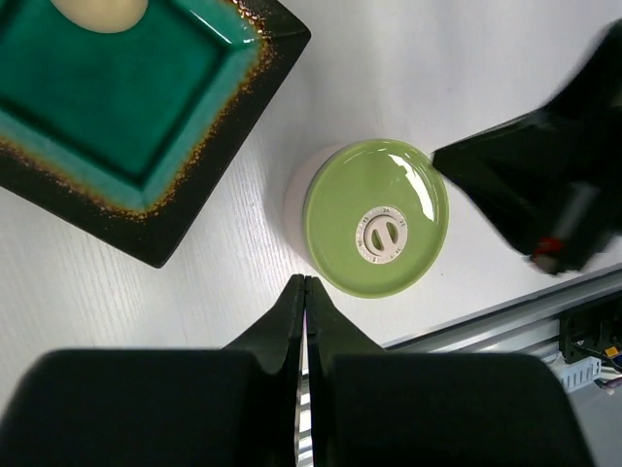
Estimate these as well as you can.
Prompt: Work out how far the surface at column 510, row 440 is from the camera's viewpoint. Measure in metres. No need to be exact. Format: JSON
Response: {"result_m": 0.03}

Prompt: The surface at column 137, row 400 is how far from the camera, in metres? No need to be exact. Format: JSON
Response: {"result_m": 0.03}

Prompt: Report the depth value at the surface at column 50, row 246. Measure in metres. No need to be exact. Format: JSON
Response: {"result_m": 0.27}

